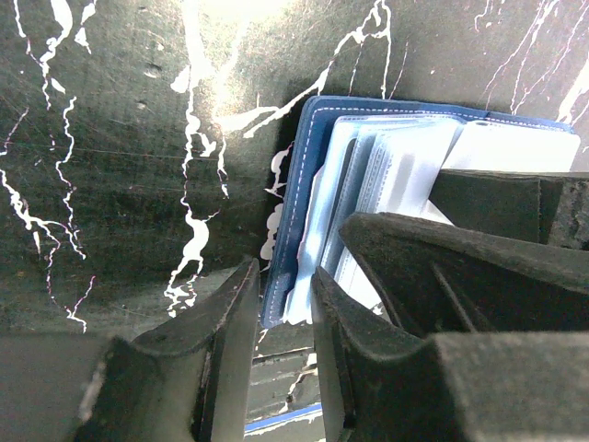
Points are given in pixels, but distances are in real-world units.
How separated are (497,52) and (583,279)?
12.0 centimetres

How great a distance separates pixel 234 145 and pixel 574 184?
0.421 feet

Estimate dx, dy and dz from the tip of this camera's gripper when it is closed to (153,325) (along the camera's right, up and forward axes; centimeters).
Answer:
(-5.6, -2.5, 0.4)

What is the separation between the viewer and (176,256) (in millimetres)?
139

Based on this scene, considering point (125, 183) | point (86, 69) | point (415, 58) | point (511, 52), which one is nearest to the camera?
point (86, 69)

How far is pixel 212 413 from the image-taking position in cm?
6.4

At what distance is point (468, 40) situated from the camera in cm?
14.5

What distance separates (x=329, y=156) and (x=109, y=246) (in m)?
0.082

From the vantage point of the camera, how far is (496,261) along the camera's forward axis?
9.2 cm

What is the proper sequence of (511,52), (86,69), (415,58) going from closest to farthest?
1. (86,69)
2. (415,58)
3. (511,52)

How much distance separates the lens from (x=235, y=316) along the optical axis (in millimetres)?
88

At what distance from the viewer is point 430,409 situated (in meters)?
0.033

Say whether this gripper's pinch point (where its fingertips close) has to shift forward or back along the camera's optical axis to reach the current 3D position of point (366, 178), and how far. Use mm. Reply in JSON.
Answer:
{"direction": "back", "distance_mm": 21}

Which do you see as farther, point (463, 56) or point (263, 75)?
point (463, 56)

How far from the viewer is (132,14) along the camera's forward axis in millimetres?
92

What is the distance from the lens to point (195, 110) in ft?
0.367

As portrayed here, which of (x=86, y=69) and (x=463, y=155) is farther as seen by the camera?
(x=463, y=155)

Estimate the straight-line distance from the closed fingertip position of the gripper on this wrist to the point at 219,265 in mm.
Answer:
27

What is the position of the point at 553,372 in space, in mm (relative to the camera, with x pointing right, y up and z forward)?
(24, -13, 32)

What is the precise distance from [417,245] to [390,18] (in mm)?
79

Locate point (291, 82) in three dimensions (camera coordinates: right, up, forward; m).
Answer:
(0.001, 0.047, 0.121)

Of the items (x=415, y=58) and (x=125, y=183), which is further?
(x=415, y=58)

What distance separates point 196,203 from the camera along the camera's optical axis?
0.428ft

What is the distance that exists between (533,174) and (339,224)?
0.279ft

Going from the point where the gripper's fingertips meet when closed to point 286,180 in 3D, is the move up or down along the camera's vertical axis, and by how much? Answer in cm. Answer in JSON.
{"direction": "up", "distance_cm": 3.6}

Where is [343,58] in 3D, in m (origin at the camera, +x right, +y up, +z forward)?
(0.019, 0.057, 0.125)

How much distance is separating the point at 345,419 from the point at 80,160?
3.86 inches
